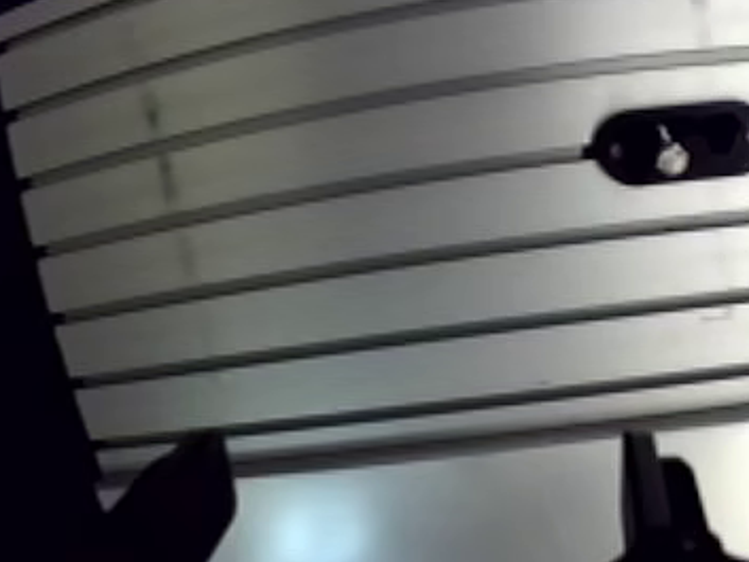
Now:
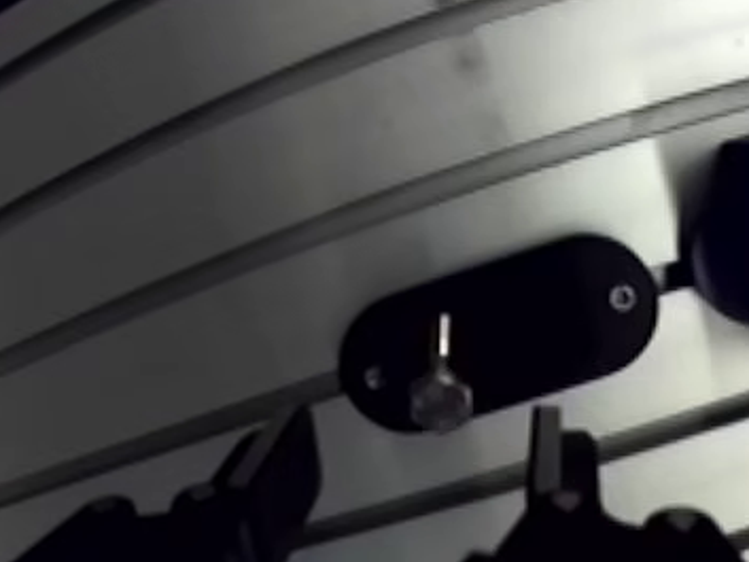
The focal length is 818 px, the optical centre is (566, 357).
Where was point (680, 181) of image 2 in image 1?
out of view
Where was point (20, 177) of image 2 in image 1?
out of view
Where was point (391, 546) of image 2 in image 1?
[592, 254]
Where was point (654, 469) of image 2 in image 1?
out of view
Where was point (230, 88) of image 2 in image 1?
out of view
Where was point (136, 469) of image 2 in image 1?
[438, 185]
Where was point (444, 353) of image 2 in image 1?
[666, 141]
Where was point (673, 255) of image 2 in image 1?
out of view
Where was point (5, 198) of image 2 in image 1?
[390, 3]
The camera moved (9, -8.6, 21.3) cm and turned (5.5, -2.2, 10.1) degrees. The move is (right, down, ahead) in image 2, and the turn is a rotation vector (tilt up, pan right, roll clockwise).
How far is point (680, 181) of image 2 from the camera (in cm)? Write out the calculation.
Match in image 1: out of view, so can't triangulate
Depth ~ 25.2 cm
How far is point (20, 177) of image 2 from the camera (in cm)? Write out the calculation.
Match in image 1: out of view, so can't triangulate
Depth ~ 24.1 cm
